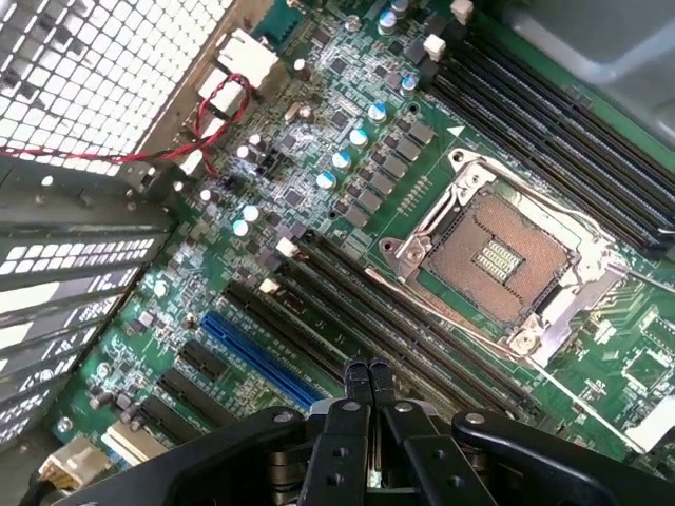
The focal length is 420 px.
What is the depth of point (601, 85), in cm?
19.3
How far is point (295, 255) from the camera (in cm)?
20.4
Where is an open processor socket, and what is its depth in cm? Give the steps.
Position in the image: (506, 257)
Opposite edges: (429, 208), (590, 308)
Size in the image = sqrt((590 - 429)**2 + (308 - 208)**2) = 190 px
Physical size ~ 8.8 cm
Distance = focal length * physical size / size in the image = 420 * 8.8 / 190 = 19.5 cm
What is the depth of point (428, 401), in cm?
20.7
